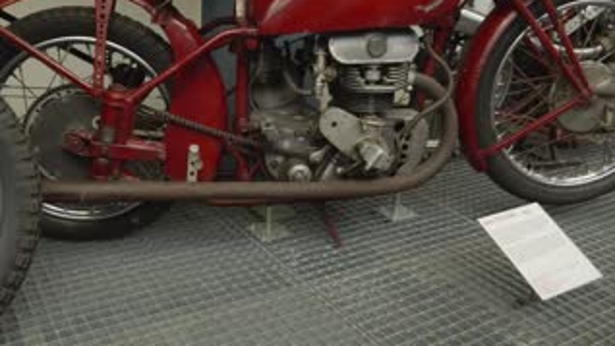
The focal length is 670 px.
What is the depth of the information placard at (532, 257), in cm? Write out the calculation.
Endpoints: (477, 219), (602, 276)
Actual size ≈ 32.3 cm
Apparent size = sqrt((602 - 477)^2 + (276 - 219)^2) = 137 px
Depth = focal length * actual size / apparent size = 670 * 32.3 / 137 = 158.0 cm
